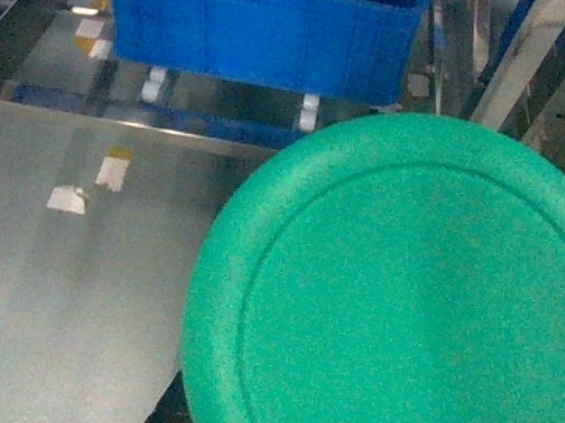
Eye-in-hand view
In terms of distance to the camera, between the spot at pixel 316,358 and the spot at pixel 319,72 the larger belongs to the spot at pixel 319,72.
Looking at the spot at pixel 83,11 and the green button at 417,316, what sits nearer the lens is the green button at 417,316.
From the camera's viewpoint, the farther of the spot at pixel 441,101 and the spot at pixel 354,304 is the spot at pixel 441,101.
Of the spot at pixel 497,181 and the spot at pixel 547,89, the shallower in depth is the spot at pixel 497,181.
